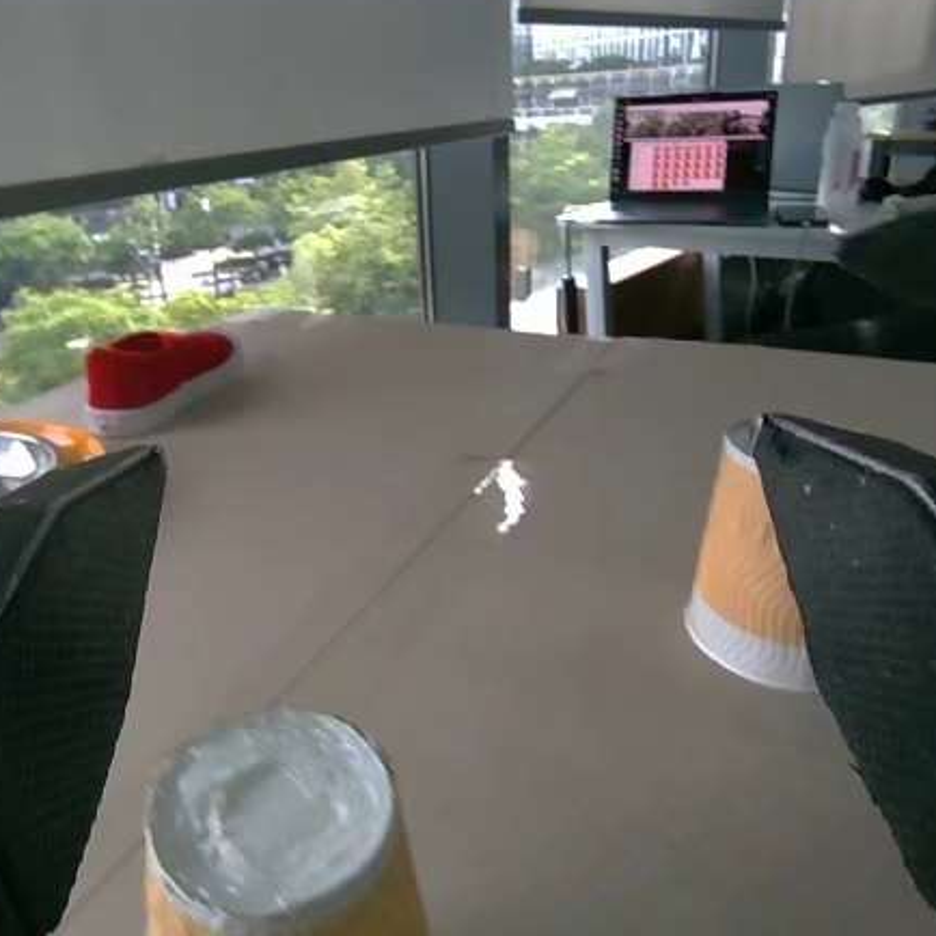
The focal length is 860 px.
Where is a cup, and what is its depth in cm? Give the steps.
Location: (274, 816)
Edge pixels: (147, 822), (400, 822)
Size in the image = 400 - 147 = 253 px
Real size ~ 5.2 cm
Distance from the camera = focal length * real size / size in the image = 860 * 5.2 / 253 = 17.7 cm
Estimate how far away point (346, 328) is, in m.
0.819
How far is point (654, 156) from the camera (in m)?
1.325
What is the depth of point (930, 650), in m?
0.070
